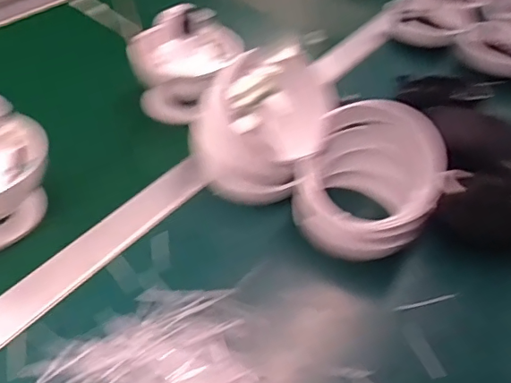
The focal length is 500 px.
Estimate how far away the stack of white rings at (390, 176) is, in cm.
46.4
